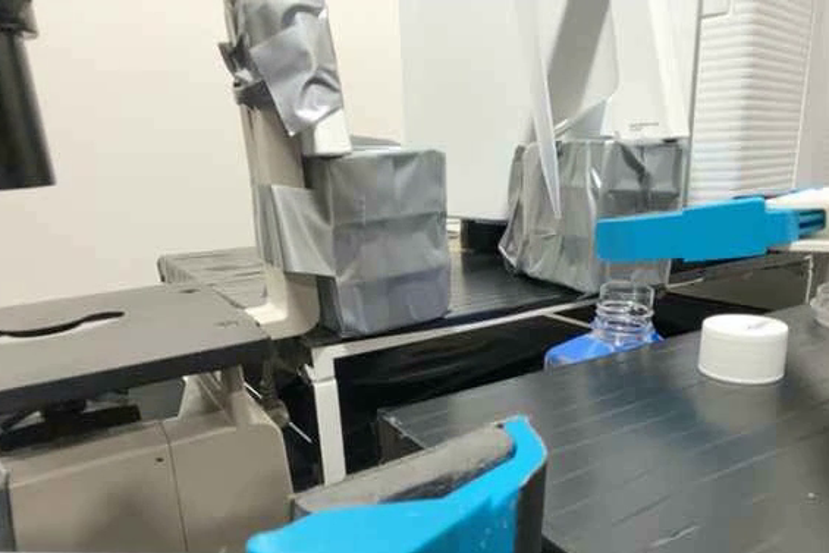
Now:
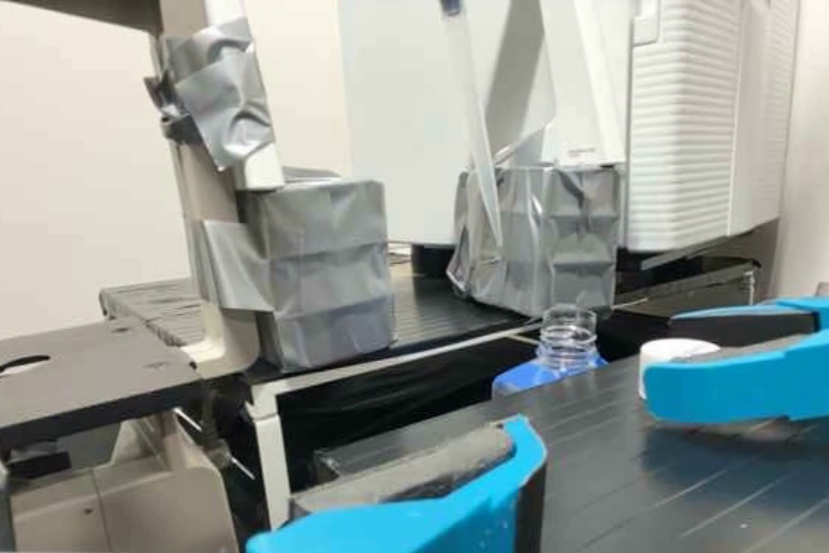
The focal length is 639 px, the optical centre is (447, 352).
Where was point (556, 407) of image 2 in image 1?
[614, 378]
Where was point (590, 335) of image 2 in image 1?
[647, 310]
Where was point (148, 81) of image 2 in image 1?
[223, 46]
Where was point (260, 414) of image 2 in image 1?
[319, 376]
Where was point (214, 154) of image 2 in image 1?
[286, 119]
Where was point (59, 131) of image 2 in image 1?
[122, 101]
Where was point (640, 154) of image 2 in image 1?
[704, 129]
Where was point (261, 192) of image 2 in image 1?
[329, 158]
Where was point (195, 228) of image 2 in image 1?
[263, 192]
